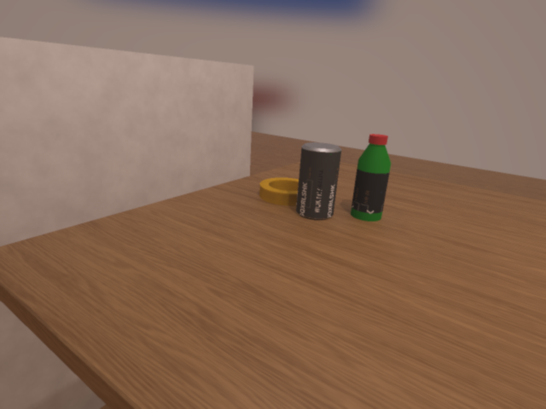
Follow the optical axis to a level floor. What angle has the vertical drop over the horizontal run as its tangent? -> 20 deg
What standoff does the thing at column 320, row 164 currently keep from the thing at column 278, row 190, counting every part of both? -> 1.3 cm
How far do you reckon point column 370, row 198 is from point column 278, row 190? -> 17.0 cm
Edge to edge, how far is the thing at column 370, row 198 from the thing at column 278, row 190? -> 8.0 cm
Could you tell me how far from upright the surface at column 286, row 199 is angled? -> 0 deg
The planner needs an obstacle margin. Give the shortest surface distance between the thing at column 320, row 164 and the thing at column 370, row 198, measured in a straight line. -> 3.3 cm
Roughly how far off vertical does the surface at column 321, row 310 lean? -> 90 deg
